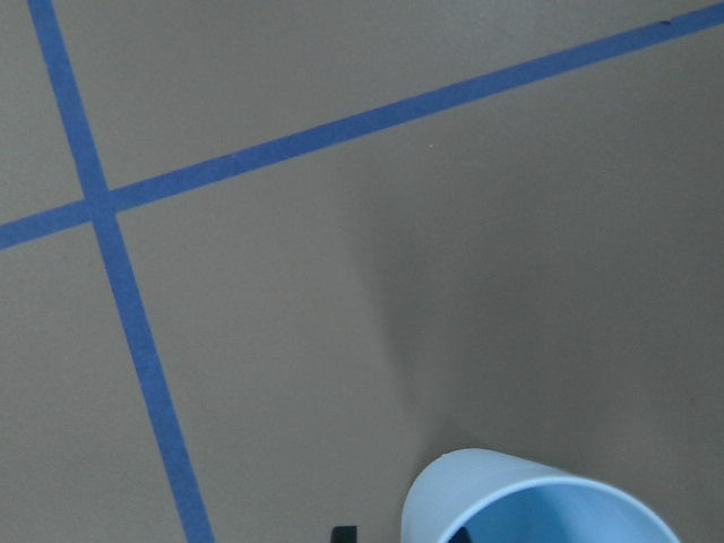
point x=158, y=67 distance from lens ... 23.7 centimetres
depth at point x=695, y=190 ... 24.6 centimetres
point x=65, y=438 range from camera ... 21.5 centimetres
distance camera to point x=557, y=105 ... 24.7 centimetres
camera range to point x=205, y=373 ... 22.2 centimetres
